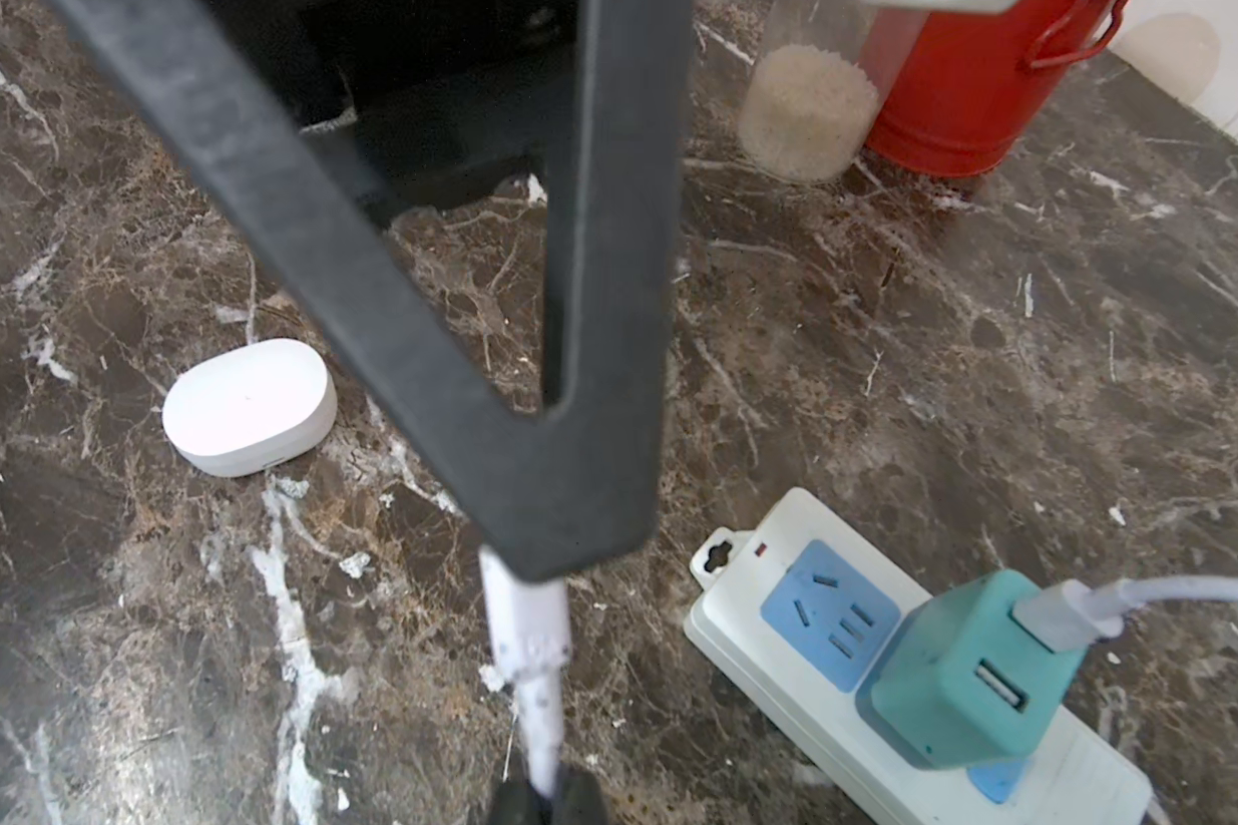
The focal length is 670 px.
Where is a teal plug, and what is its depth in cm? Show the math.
Location: (964, 691)
Edge pixels: (917, 765), (1035, 584)
Span in pixels = √((1035 - 917)² + (765 - 584)²) = 216 px
Actual span ≈ 5.5 cm
Depth = focal length × actual span / span in pixels = 670 × 5.5 / 216 = 17.1 cm
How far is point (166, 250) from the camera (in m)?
0.309
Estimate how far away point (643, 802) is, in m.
0.215
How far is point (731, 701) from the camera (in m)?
0.231
